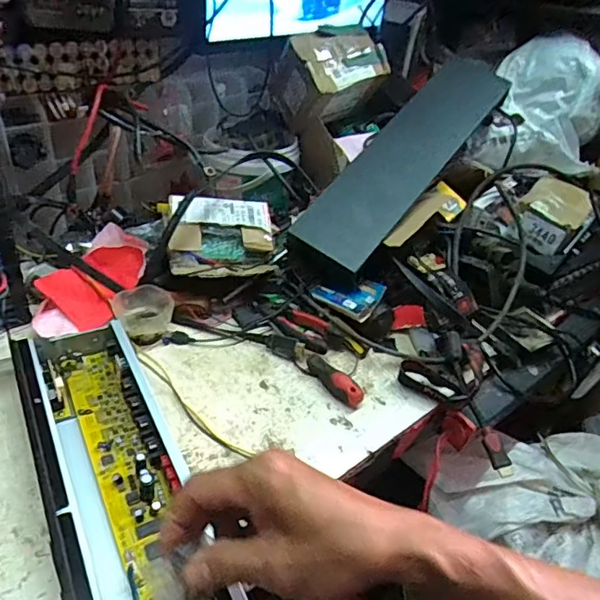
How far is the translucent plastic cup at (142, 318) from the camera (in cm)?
62.9
